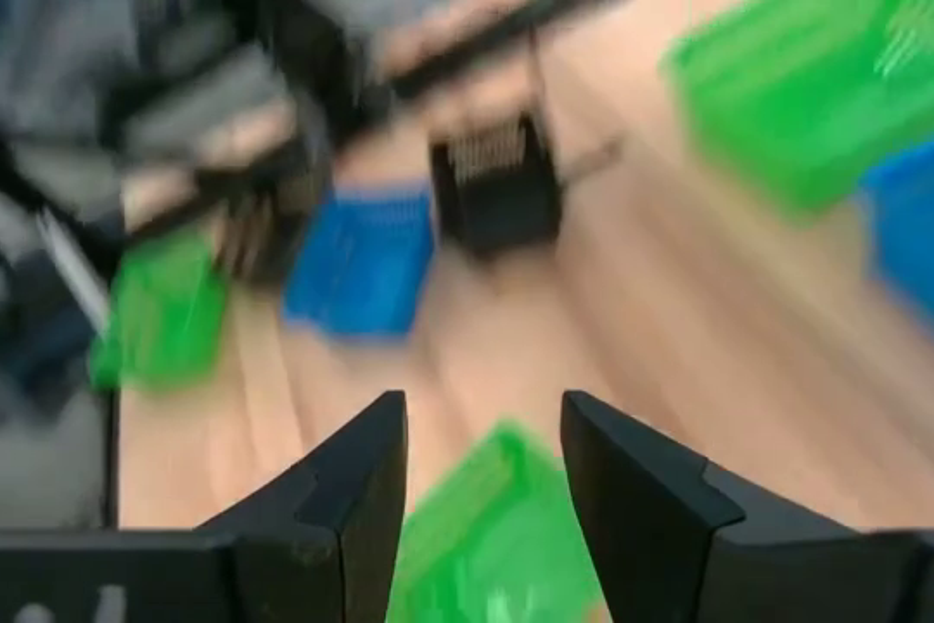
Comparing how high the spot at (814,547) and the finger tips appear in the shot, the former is lower.
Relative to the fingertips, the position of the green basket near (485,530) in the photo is lower.
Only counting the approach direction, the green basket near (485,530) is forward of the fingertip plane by 22.6 cm.
